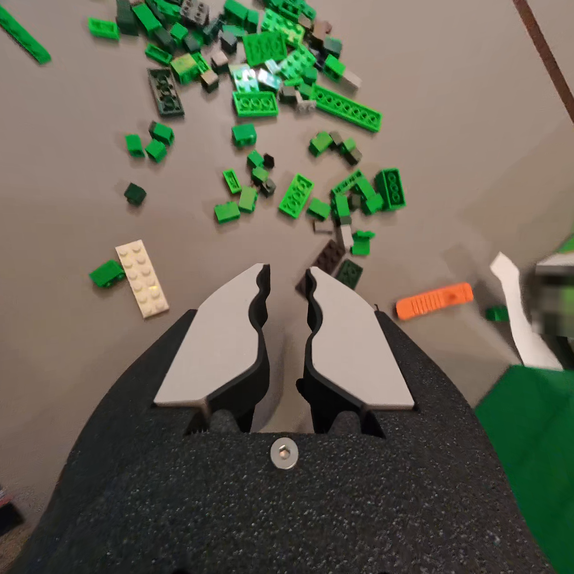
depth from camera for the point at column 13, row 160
approx. 14.7 cm
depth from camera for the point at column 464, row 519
approx. 4.1 cm
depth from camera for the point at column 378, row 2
approx. 21.7 cm
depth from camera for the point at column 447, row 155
approx. 22.6 cm
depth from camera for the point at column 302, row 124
approx. 19.4 cm
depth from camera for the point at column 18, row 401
approx. 14.1 cm
